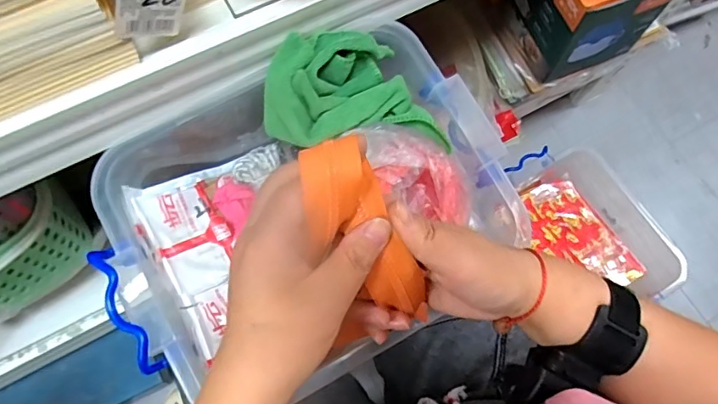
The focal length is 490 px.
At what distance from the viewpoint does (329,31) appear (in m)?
0.411

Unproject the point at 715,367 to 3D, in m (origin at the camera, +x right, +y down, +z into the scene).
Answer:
(0.219, 0.102, 0.298)

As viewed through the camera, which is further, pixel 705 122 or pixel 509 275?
pixel 705 122

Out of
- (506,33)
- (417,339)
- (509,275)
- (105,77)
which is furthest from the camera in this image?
(506,33)

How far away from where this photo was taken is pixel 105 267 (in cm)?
37.1

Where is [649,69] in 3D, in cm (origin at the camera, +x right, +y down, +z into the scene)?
(62.3, -28.5, 103.9)

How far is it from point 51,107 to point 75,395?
2.002ft

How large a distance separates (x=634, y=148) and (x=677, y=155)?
3.77 inches

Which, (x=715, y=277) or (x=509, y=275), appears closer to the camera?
(x=509, y=275)

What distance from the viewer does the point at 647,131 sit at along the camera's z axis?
3.402ft

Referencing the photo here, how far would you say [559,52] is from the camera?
2.295 feet

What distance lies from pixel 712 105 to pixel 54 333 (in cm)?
133.1

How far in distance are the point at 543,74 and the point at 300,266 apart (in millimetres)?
619

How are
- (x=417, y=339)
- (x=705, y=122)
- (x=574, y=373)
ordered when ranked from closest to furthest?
(x=574, y=373) → (x=417, y=339) → (x=705, y=122)

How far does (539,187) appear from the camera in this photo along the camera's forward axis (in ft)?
3.116

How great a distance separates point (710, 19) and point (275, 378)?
134.9 cm

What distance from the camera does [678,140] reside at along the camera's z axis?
104.1 cm

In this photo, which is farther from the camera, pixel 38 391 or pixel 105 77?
pixel 38 391

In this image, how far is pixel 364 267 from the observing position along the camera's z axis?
252 millimetres

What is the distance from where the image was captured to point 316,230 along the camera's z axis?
0.247 m

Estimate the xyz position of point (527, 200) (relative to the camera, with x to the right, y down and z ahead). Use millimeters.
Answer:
(327, -2, 941)

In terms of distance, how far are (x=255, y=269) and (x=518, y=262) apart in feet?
0.504

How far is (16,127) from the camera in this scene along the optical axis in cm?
35.6
